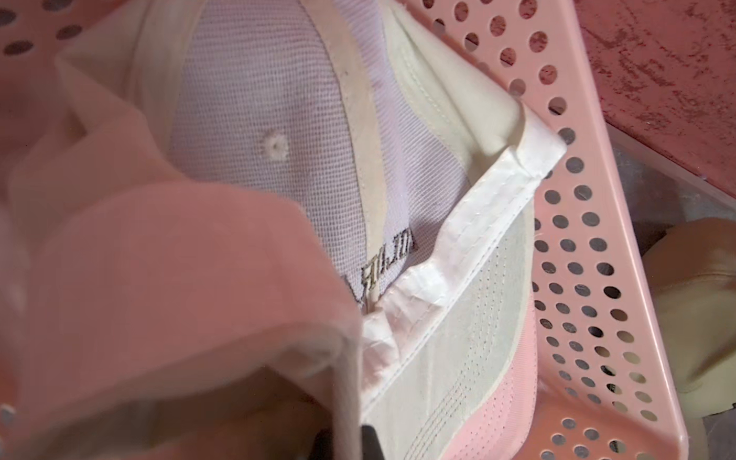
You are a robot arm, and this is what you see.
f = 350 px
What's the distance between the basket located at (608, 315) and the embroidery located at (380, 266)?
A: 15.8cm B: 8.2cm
A

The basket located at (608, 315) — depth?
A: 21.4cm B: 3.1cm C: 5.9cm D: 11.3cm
A

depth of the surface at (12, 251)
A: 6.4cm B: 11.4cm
B

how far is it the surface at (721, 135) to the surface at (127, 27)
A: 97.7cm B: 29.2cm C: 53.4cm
C

